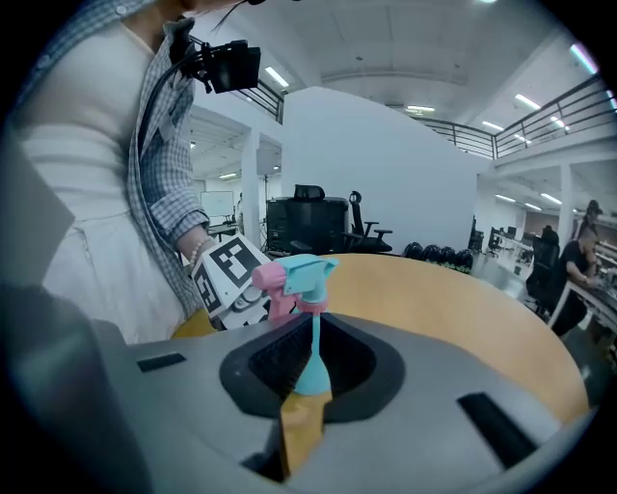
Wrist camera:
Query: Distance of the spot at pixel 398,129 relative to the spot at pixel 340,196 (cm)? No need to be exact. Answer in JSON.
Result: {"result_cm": 166}
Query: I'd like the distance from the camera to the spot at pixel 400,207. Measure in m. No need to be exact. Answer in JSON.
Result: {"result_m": 2.27}
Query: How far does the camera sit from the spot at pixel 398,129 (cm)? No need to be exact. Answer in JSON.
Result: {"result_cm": 198}
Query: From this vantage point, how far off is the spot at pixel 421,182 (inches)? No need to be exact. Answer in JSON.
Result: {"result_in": 82}
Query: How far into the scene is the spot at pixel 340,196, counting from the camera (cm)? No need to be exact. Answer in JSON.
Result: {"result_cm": 253}
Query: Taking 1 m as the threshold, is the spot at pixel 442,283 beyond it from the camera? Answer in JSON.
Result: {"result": false}
